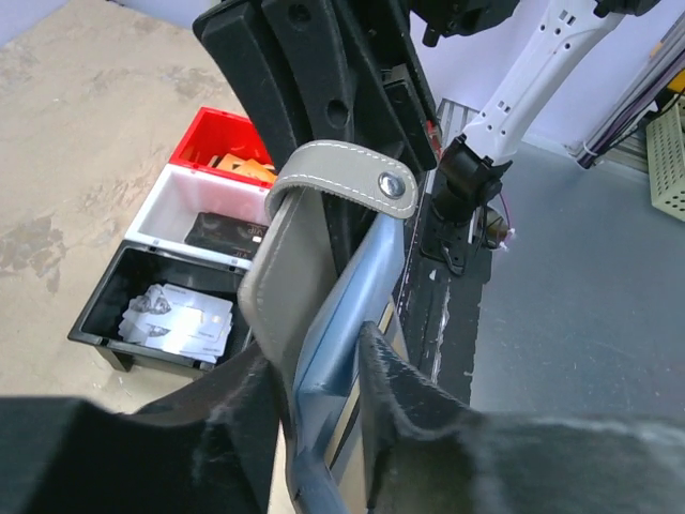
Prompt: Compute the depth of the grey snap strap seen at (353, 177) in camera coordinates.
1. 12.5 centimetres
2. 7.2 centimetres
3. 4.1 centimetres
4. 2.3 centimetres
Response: 1. 12.5 centimetres

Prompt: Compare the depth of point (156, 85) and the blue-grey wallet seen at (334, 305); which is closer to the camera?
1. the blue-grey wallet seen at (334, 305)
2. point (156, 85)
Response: 1. the blue-grey wallet seen at (334, 305)

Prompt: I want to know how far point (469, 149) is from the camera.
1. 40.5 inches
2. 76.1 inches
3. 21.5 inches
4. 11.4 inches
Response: 3. 21.5 inches

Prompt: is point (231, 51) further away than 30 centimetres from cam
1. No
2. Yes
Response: 1. No

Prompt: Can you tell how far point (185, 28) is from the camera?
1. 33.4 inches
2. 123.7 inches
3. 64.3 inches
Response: 1. 33.4 inches

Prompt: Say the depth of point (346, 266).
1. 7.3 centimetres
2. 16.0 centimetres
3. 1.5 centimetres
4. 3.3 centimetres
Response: 2. 16.0 centimetres

